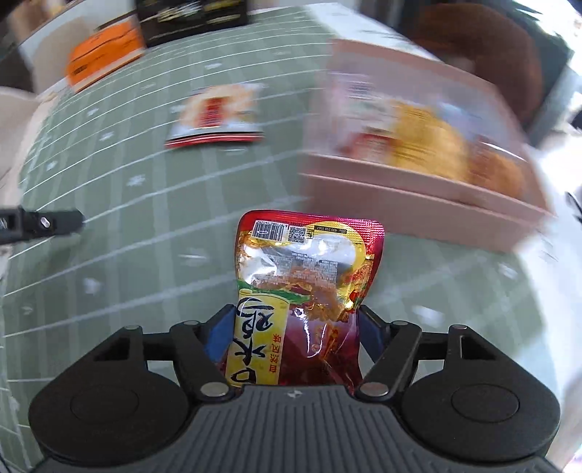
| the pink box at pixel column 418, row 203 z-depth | 17.0 centimetres |
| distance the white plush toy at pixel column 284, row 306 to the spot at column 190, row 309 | Not in the image |
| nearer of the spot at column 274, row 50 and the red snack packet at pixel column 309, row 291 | The red snack packet at pixel column 309, row 291 |
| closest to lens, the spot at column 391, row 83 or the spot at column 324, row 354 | The spot at column 324, row 354 |
